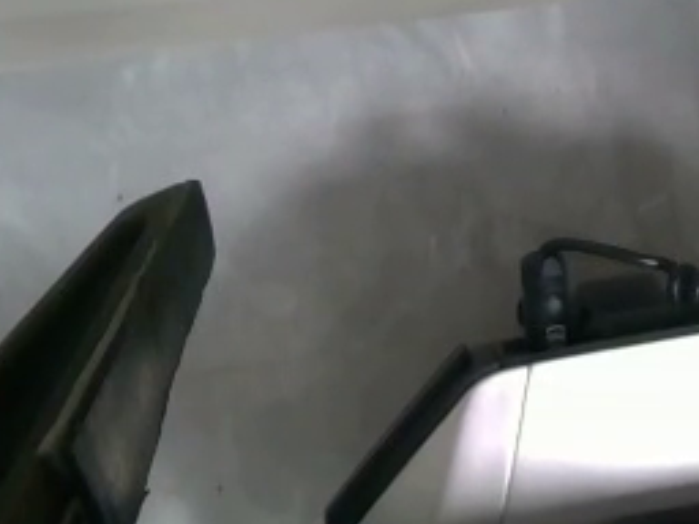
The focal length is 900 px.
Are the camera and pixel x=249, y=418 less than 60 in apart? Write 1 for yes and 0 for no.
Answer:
1
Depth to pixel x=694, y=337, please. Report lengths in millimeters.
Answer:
417 mm.
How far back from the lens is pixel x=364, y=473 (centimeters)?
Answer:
48.0 cm.
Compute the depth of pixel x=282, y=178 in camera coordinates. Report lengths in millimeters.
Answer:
657 mm.
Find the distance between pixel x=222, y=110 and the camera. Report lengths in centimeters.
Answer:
65.2 cm.
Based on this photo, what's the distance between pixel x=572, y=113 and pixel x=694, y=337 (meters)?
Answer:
0.265 m.
